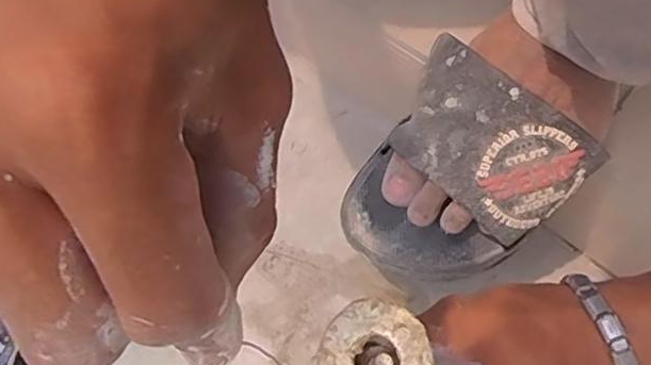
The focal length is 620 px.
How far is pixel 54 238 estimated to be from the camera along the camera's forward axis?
10.7 cm

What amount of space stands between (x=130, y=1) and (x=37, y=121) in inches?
0.95

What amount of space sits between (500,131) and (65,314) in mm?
313

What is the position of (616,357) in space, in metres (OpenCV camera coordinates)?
(0.117, 0.070, 0.251)

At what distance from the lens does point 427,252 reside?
41.3 centimetres

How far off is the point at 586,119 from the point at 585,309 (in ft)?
0.571

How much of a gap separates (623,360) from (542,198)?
0.147 metres

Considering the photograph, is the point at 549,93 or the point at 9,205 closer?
the point at 9,205

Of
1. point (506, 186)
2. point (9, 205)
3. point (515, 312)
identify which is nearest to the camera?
point (9, 205)

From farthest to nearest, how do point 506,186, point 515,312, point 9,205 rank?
point 506,186
point 515,312
point 9,205

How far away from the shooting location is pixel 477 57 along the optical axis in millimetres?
383

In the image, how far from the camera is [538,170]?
376mm

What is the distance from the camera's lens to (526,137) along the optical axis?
0.374 m

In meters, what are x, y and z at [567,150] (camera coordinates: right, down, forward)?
(0.147, -0.020, 0.372)

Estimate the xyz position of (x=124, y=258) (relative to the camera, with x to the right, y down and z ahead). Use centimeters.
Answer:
(-3.3, 1.2, 10.3)

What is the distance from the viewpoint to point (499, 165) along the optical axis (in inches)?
14.90

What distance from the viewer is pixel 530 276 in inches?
18.96

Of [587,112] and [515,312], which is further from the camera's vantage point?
[587,112]

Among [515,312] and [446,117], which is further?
[446,117]

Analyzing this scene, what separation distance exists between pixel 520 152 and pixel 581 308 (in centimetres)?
13.7

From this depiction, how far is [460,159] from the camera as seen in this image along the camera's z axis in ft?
1.258

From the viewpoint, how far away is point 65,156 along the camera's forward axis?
0.091m

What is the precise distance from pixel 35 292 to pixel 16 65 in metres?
0.041
